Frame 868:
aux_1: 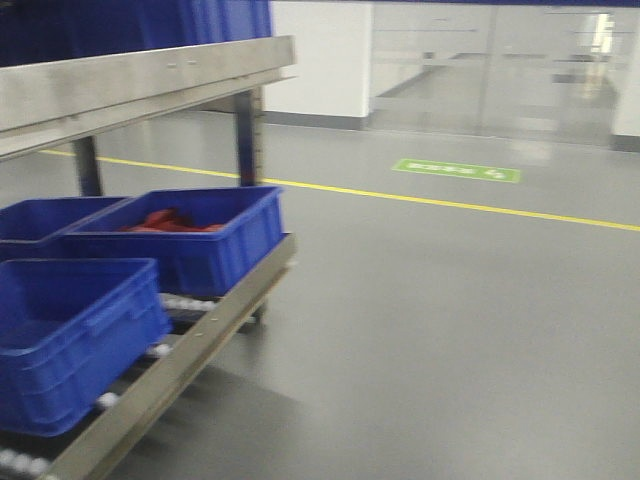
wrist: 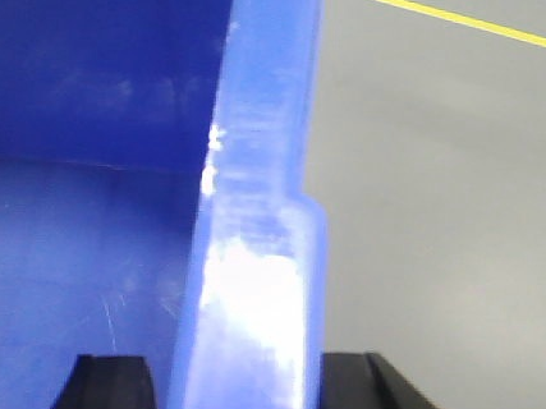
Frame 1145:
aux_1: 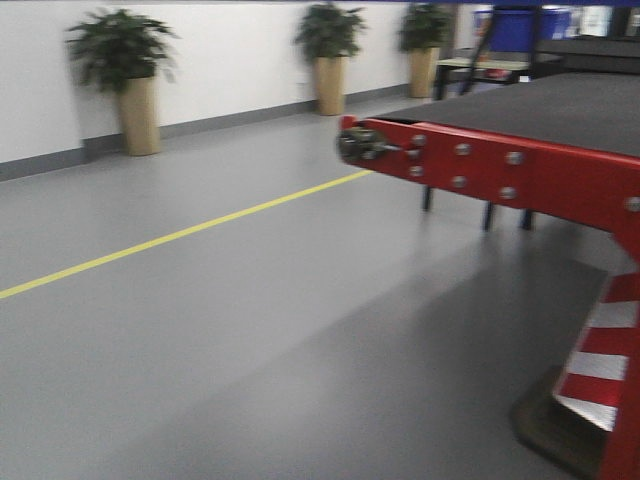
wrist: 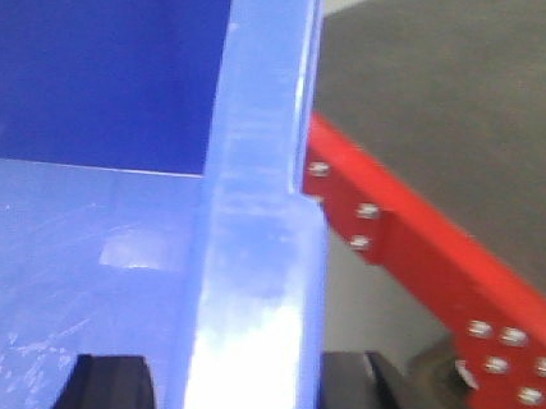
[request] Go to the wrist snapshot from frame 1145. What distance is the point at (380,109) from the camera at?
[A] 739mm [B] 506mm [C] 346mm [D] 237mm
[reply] A
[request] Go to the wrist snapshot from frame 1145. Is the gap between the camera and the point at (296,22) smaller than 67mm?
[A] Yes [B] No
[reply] B
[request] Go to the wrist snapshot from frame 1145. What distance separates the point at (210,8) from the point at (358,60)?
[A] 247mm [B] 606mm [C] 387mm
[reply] B
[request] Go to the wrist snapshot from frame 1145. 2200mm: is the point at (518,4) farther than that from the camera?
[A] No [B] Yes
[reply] A
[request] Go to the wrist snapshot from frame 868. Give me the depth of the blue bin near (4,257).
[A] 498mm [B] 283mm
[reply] B
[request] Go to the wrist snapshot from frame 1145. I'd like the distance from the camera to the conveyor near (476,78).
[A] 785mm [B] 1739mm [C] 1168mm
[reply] A
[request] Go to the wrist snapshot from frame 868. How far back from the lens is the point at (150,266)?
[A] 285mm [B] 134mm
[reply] A
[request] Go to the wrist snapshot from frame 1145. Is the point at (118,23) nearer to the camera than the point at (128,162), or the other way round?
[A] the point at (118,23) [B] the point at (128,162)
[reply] A
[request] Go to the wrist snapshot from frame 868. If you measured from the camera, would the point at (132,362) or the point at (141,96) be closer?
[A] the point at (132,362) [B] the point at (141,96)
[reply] A
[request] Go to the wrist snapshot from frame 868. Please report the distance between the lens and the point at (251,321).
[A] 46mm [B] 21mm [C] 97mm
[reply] C
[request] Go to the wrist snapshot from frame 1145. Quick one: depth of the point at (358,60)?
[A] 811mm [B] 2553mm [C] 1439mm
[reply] A
